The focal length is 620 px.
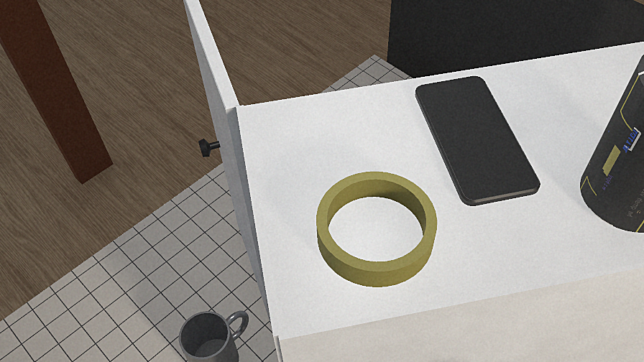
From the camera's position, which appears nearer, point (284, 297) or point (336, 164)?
point (284, 297)

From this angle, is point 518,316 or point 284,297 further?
point 518,316

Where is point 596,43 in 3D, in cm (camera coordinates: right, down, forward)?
(45.4, -22.8, 101.8)

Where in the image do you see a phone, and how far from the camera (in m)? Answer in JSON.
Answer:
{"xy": [476, 141], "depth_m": 0.537}

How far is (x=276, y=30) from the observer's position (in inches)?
113.64

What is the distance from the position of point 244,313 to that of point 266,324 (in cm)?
7.9

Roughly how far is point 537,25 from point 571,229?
0.695m

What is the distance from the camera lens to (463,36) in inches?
48.36

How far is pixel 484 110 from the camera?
1.836 ft

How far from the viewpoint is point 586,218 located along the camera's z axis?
0.495 meters

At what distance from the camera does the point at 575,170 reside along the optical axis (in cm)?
52.5

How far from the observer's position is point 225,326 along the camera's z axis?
2.977ft

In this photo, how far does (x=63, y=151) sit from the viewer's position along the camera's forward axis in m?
2.201

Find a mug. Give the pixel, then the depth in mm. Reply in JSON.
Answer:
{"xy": [211, 337], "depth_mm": 961}

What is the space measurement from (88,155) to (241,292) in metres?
1.493

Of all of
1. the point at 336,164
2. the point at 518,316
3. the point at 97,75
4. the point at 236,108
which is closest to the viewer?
the point at 518,316

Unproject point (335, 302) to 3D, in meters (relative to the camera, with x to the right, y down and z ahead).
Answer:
(0.010, 0.090, 0.456)

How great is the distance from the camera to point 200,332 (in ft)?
3.068

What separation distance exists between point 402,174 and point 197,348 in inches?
22.41
